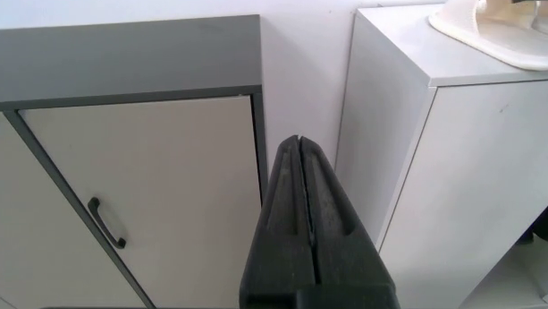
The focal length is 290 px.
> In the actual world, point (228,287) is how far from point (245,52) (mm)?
434 mm
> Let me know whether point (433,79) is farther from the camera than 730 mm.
no
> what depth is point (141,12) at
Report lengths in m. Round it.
0.49 m
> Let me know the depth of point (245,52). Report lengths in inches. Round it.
14 in
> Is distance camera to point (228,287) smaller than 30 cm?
no
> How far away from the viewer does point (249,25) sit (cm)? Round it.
46 cm
